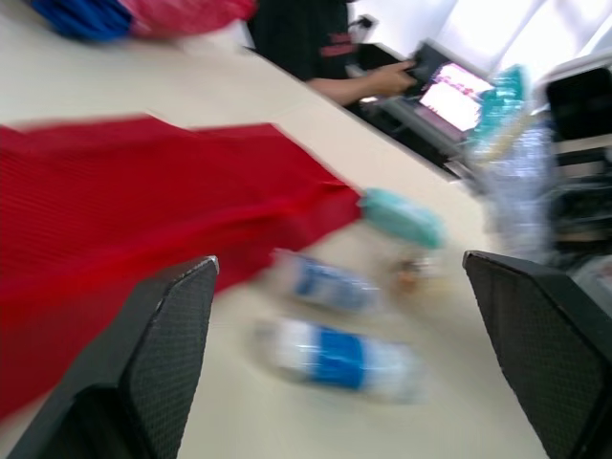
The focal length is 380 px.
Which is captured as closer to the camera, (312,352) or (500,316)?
(500,316)

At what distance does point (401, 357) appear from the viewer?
227 millimetres

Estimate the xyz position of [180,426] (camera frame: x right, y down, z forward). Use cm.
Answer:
(-2.5, 3.8, 7.3)

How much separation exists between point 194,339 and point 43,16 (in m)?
0.46

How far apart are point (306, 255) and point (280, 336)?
0.10 m

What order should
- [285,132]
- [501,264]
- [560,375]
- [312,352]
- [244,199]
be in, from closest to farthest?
[560,375]
[501,264]
[312,352]
[244,199]
[285,132]

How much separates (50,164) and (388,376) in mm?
232

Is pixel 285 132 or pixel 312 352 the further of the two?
pixel 285 132

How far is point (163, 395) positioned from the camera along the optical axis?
65 mm

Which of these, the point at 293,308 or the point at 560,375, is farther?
the point at 293,308

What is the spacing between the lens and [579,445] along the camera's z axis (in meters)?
0.06

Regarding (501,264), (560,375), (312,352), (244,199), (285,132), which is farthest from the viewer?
(285,132)

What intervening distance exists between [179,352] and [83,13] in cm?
44.6

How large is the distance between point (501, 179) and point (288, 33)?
2.898 ft

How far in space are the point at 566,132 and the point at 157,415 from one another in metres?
0.26

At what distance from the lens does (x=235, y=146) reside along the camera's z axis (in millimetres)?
365

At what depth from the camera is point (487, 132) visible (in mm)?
143

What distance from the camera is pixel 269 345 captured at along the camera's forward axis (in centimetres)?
21.2

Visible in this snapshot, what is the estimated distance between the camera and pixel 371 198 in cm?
41.4

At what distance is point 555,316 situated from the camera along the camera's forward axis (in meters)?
0.07

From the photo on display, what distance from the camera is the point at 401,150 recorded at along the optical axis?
0.73m

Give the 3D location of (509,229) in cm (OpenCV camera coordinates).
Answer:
(8.2, 0.0, 15.1)

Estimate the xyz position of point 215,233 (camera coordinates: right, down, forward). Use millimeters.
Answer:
(-60, 3, 248)
